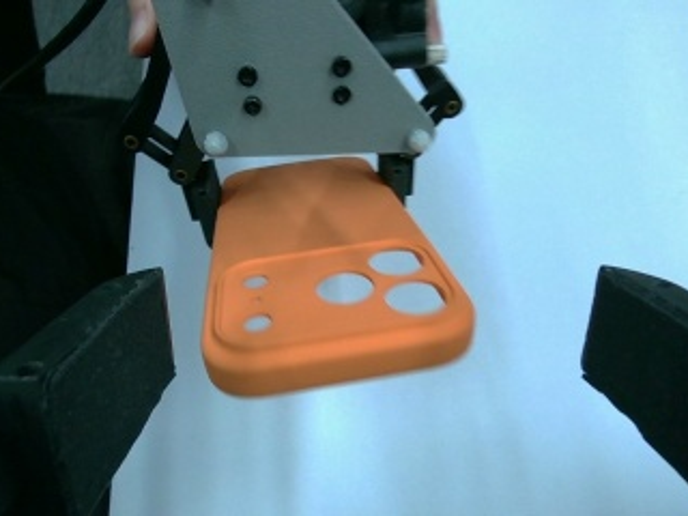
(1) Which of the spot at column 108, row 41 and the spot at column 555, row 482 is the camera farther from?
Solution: spot at column 108, row 41
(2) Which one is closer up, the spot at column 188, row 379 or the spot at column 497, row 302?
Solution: spot at column 188, row 379
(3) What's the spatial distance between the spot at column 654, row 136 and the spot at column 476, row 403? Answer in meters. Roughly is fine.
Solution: 0.28
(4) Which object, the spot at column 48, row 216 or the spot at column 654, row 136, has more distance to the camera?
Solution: spot at column 654, row 136
